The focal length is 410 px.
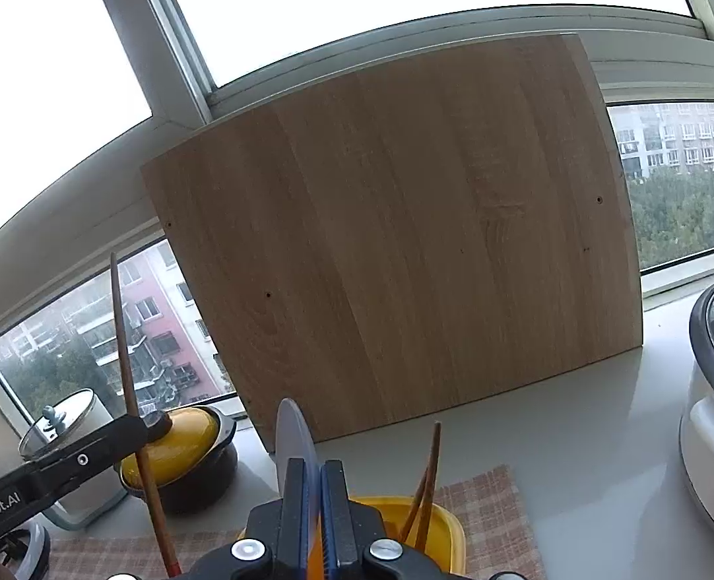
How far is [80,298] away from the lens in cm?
57.3

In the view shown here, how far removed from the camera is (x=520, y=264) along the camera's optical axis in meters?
0.45

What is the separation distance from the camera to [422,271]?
45.1cm

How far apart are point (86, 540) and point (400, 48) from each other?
812mm

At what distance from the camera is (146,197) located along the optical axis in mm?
453

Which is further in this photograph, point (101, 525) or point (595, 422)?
point (101, 525)

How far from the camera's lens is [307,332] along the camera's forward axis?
471mm

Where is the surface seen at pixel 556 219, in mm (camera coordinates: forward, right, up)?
(432, 234, 90)

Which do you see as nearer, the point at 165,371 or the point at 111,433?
the point at 111,433

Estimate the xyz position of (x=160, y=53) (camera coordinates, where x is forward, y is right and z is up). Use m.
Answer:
(0.397, -0.223, 0.306)

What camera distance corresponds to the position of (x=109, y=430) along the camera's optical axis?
0.503 feet

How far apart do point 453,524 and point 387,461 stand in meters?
0.26

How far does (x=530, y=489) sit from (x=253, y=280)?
0.38 meters

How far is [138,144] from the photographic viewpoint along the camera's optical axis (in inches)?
17.18

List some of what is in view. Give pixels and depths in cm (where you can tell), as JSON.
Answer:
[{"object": "yellow tub", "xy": [447, 530], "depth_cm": 19.5}, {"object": "translucent spoon", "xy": [293, 431]}]

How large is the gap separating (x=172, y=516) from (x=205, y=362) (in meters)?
0.27

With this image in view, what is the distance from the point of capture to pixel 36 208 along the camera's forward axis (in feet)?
1.49
